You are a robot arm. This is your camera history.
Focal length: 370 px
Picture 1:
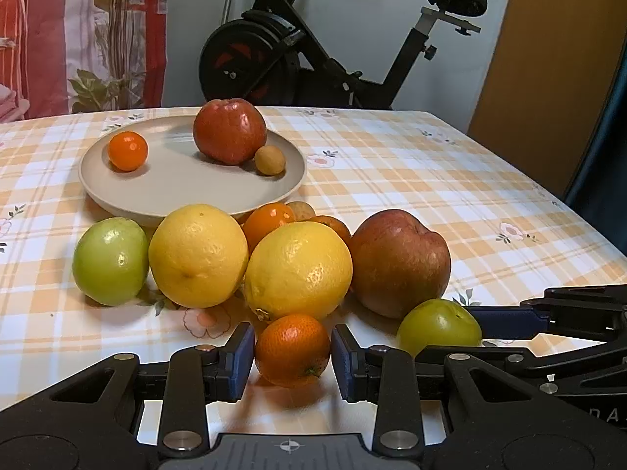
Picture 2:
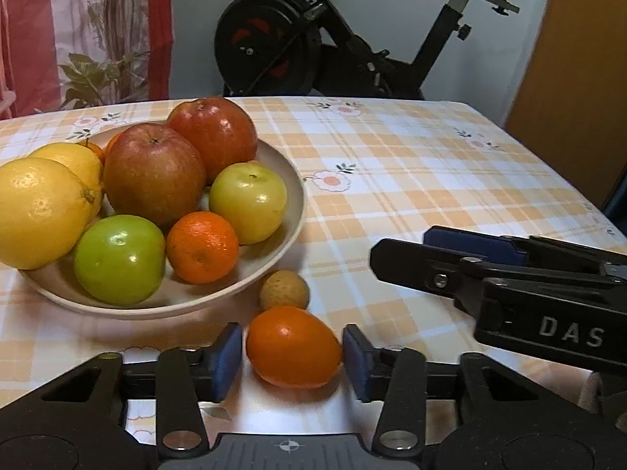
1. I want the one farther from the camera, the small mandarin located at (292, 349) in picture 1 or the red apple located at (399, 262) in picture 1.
The red apple
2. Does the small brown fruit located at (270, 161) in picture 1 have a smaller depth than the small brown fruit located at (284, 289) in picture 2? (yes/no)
No
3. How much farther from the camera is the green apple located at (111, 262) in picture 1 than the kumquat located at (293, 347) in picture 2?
4.0 centimeters
